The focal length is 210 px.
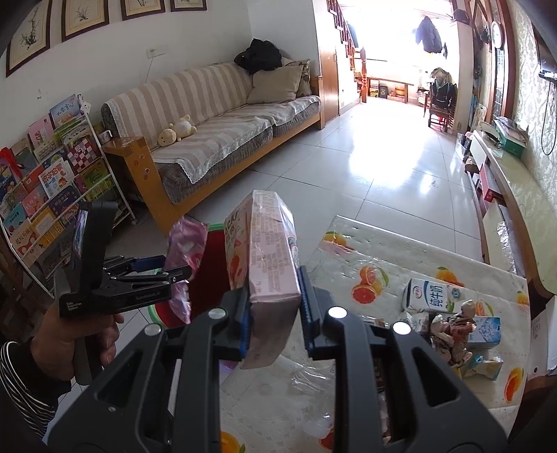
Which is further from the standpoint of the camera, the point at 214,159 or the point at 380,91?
the point at 380,91

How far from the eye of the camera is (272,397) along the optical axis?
0.673ft

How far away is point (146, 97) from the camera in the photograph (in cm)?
105.0

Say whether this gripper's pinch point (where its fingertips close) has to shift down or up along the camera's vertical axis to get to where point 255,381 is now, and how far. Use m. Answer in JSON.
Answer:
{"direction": "down", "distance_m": 0.181}

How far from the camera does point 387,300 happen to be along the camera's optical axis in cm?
28.9

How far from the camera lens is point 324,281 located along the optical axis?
33.6 cm

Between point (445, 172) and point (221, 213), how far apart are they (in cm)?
174.4

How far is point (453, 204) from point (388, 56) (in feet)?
12.315

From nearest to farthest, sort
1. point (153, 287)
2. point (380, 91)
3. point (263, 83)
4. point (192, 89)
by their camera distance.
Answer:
point (153, 287)
point (192, 89)
point (263, 83)
point (380, 91)

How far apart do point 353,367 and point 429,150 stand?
226.9 centimetres

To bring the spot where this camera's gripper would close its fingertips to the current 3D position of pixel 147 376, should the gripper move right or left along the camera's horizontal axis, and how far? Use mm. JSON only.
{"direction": "left", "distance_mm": 40}

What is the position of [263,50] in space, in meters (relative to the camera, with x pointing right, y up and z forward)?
(-0.142, 1.686, 1.662)

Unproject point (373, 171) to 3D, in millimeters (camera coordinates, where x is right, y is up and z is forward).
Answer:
(691, 336, 1400)

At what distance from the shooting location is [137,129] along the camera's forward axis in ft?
3.550

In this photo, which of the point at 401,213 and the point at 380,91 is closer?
the point at 401,213

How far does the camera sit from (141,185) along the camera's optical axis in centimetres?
79.0

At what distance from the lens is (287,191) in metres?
1.303

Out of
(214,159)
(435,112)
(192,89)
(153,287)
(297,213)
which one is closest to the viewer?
(153,287)

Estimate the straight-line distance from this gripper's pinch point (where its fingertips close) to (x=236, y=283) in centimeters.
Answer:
2.7

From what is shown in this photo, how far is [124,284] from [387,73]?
191.80 inches

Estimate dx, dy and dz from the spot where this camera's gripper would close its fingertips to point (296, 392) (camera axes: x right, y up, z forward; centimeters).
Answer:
(2.4, -18.7, 7.9)

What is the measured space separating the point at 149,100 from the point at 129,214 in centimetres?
78.8

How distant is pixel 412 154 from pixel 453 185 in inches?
20.62

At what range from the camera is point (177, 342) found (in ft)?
0.215

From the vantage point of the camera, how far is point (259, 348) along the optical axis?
4.10 inches

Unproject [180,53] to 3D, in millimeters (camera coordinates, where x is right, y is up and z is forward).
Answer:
(-834, 1426, 1294)
